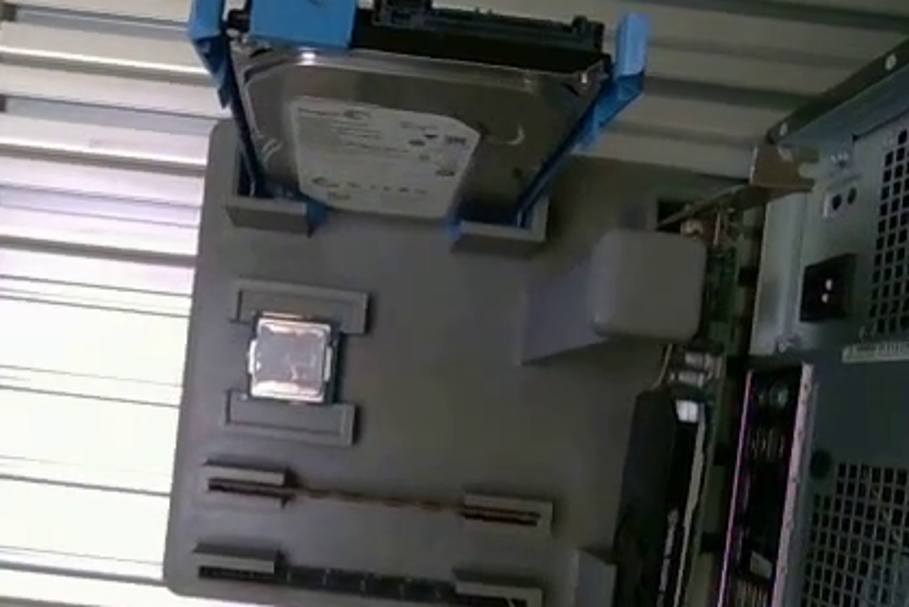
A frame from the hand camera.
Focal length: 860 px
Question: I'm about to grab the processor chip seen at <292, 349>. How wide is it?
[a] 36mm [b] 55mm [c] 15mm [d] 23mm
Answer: a

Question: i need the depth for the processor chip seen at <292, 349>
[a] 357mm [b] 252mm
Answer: a

